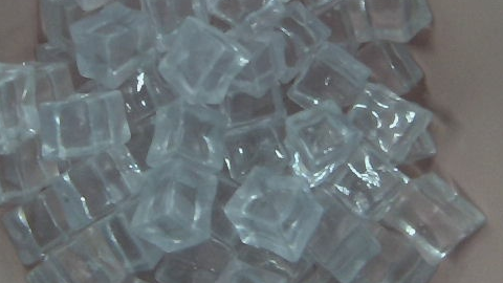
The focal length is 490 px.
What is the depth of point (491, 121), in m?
0.191
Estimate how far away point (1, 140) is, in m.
0.171
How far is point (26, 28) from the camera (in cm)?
19.2
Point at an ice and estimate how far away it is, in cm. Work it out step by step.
Location: (274, 211)
Edges: (234, 195), (315, 227)
Size in the image = √((315 − 234)² + (227 − 195)²) = 87 px
True size ≈ 3.3 cm
Distance from the camera = focal length × true size / size in the image = 490 × 3.3 / 87 = 18.6 cm
